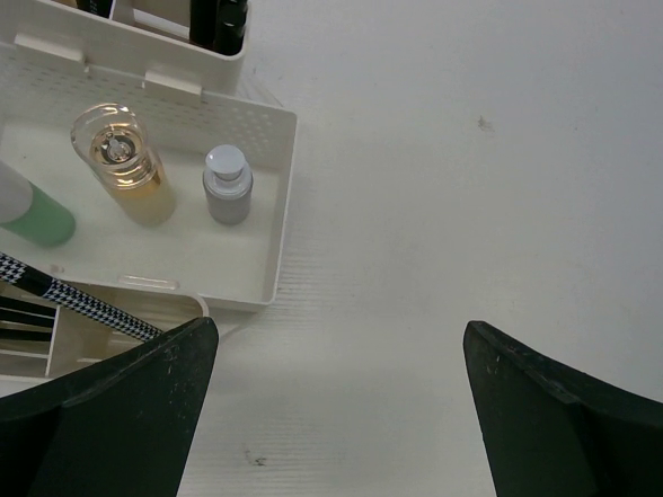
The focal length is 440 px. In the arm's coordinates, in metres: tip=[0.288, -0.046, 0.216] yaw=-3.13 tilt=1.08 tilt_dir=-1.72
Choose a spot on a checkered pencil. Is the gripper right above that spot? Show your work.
Checkered pencil: pixel (69, 300)
Going straight down, the gripper lands at: (274, 342)
Gap right in the image ≈ -0.103 m
Gap up in the image ≈ 0.013 m
Image right, in the arm's axes = (cos(yaw), sin(yaw)) = (cos(-3.13), sin(-3.13)) = (-1.000, -0.012)
Image up, in the arm's axes = (-sin(yaw), cos(yaw)) = (0.012, -1.000)
Move = gap right × image right + gap up × image up = -0.103 × (-1.000, -0.012) + 0.013 × (0.012, -1.000) = (0.103, -0.012) m
Goal = tip + move = (0.288, -0.046) + (0.103, -0.012) = (0.391, -0.058) m
Length of the move = √(0.103² + (-0.012)²) = 0.104 m
Lined up (within 0.02 m)? 0.104 ≥ 0.02, so no
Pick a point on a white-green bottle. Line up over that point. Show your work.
White-green bottle: pixel (29, 214)
Going straight down, the gripper lands at: (274, 342)
Gap right in the image ≈ -0.146 m
Gap up in the image ≈ 0.067 m
Image right, in the arm's axes = (cos(yaw), sin(yaw)) = (cos(-3.13), sin(-3.13)) = (-1.000, -0.012)
Image up, in the arm's axes = (-sin(yaw), cos(yaw)) = (0.012, -1.000)
Move = gap right × image right + gap up × image up = -0.146 × (-1.000, -0.012) + 0.067 × (0.012, -1.000) = (0.147, -0.065) m
Goal = tip + move = (0.288, -0.046) + (0.147, -0.065) = (0.435, -0.111) m
Length of the move = √(0.147² + (-0.065)²) = 0.161 m
Lined up to begin with (within 0.02 m)? 0.161 ≥ 0.02, so no
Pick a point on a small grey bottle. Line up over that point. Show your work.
Small grey bottle: pixel (229, 186)
Going straight down, the gripper lands at: (274, 342)
Gap right in the image ≈ -0.040 m
Gap up in the image ≈ 0.086 m
Image right, in the arm's axes = (cos(yaw), sin(yaw)) = (cos(-3.13), sin(-3.13)) = (-1.000, -0.012)
Image up, in the arm's axes = (-sin(yaw), cos(yaw)) = (0.012, -1.000)
Move = gap right × image right + gap up × image up = -0.040 × (-1.000, -0.012) + 0.086 × (0.012, -1.000) = (0.041, -0.086) m
Goal = tip + move = (0.288, -0.046) + (0.041, -0.086) = (0.329, -0.132) m
Length of the move = √(0.041² + (-0.086)²) = 0.095 m
Lined up to begin with (within 0.02 m)? 0.095 ≥ 0.02, so no
